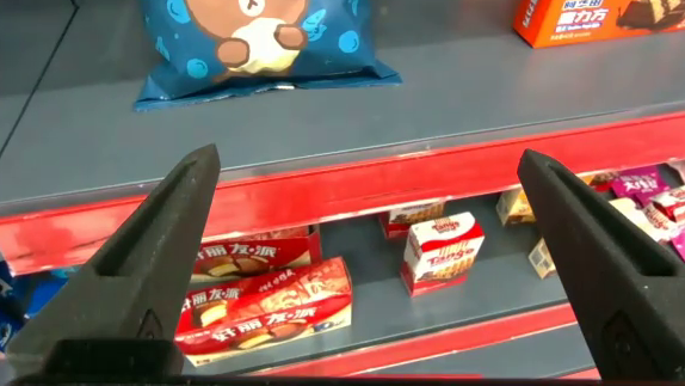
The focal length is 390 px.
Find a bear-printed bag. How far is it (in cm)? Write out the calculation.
Pixel: (257, 19)
Endpoints: (149, 32), (369, 32)
Apparent span = 369 − 149 = 220 px
True span ≈ 16.7 cm
Depth = focal length × true span ÷ apparent span = 390 × 16.7 ÷ 220 = 29.6 cm
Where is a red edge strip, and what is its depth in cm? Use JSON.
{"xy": [48, 240], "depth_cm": 25.6}
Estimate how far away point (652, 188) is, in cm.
69.7
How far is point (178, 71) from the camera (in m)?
0.286
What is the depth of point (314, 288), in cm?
53.7
